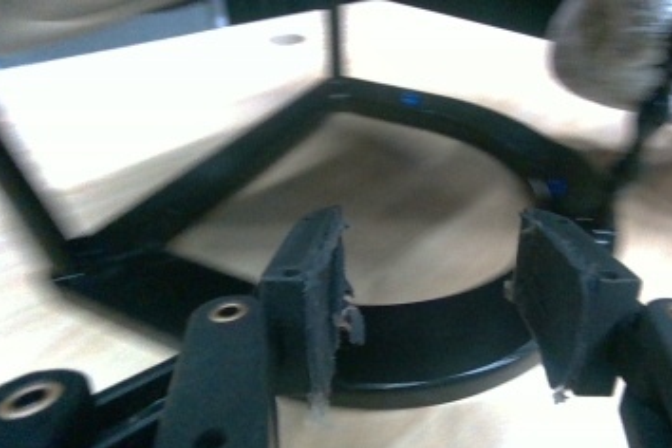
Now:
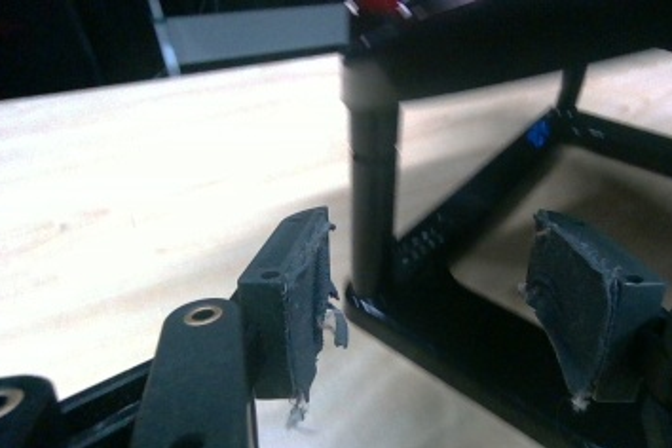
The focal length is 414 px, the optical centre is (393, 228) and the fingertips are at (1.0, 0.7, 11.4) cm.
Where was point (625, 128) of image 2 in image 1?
[396, 90]
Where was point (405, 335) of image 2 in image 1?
[110, 302]
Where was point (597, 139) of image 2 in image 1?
[365, 104]
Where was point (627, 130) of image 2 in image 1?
[397, 92]
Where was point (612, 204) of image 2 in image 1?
[358, 159]
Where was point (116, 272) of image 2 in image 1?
out of view
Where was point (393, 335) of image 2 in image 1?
[98, 303]
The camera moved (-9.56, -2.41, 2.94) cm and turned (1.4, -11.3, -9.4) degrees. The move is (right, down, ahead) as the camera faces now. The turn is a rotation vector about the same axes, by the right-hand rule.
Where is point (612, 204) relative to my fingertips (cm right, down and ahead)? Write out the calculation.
Match in image 1: (358, 159)
Lens distortion: small
With the camera's turn undone = (358, 159) rotated by (-1.4, 11.3, 9.4) degrees = (451, 171)
Parallax in x = 451 - 612 = -161 px
Pixels from centre = 451 - 393 = 58 px
Depth = (focal length * move right - pixels from centre * move ahead) / parallax = (414 * (-9.56) - 58 * 2.94) / (-161) = (-3957.84 - 170.52) / (-161) = -4128.36 / (-161) = 25.6 cm
Right of the camera = (x - centre x) * depth / focal length = (612 - 393) * 25.6 / 414 = 13.5 cm
Down from the camera = (y - centre y) * depth / focal length = (204 - 228) * 25.6 / 414 = -1.5 cm
From the fingertips = (right, down, depth) - fingertips = (13.5, -1.5, 25.6) - (1.0, 0.7, 11.4) = (12.5, -2.2, 14.2) cm
If I closed now, would that point be between the fingertips? no
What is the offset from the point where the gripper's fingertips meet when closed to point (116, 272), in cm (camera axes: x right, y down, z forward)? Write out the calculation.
Match in image 1: out of view, so can't triangulate
Depth ≈ 19.2 cm
Right of the camera ≈ -13.0 cm
Down from the camera ≈ 2.1 cm
From the fingertips = (right, down, depth) - fingertips = (-13.0, 2.1, 19.2) - (1.0, 0.7, 11.4) = (-14.0, 1.4, 7.8) cm
If I closed now, would that point be between the fingertips? no
